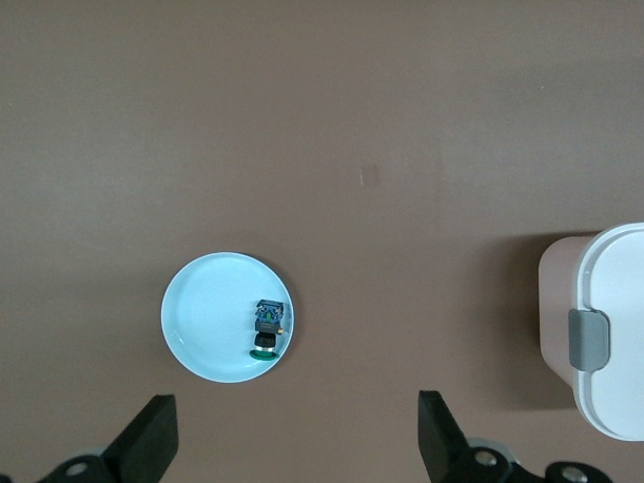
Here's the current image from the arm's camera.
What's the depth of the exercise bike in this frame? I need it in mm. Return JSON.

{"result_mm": null}

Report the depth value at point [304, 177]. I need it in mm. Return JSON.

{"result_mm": 567}

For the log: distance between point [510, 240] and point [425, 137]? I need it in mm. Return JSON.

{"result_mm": 187}

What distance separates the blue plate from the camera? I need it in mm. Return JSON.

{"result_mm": 580}

